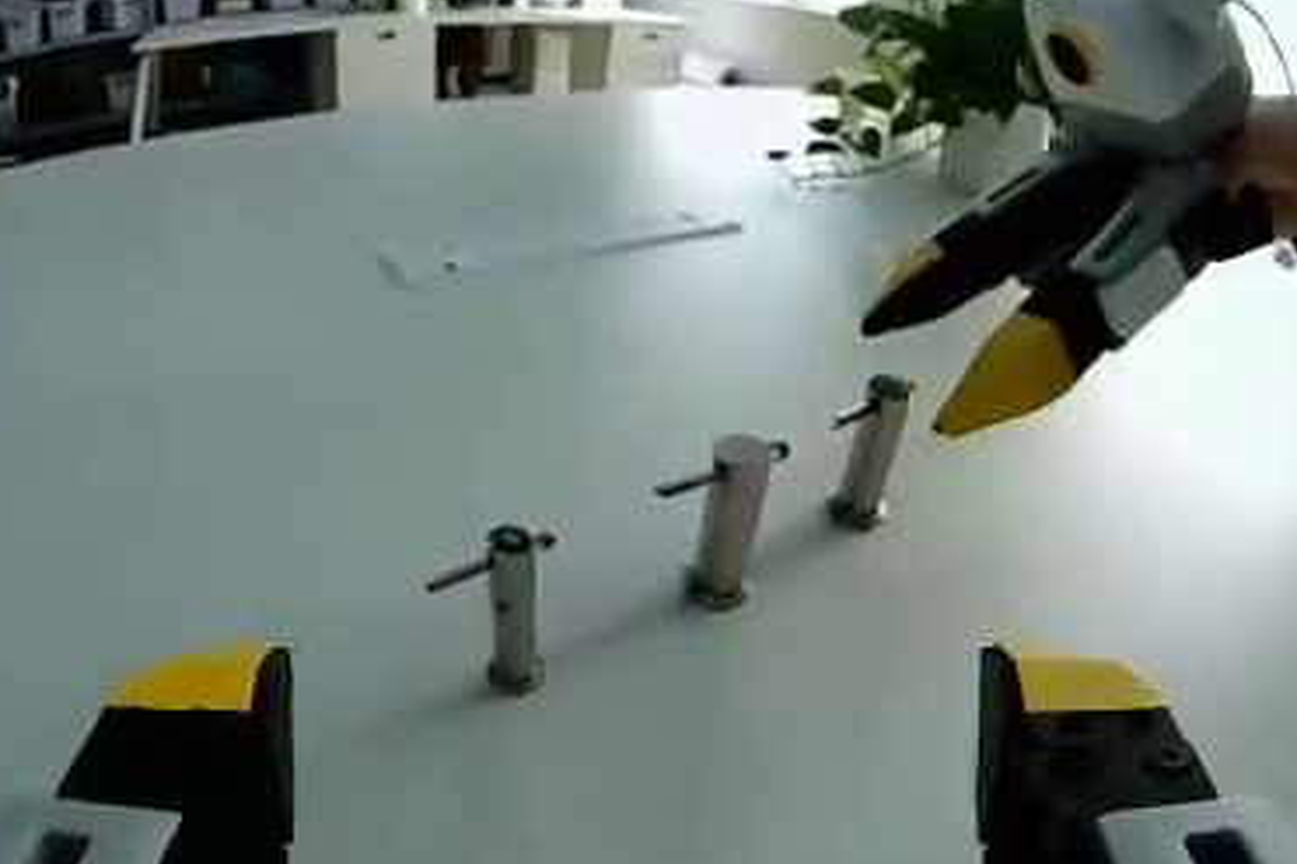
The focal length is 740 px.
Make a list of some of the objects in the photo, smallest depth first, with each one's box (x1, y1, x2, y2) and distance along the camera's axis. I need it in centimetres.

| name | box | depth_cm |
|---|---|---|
| metal cylinder with handle | [427, 525, 556, 696] | 21.3 |
| metal cylinder with handle | [654, 434, 790, 612] | 23.3 |

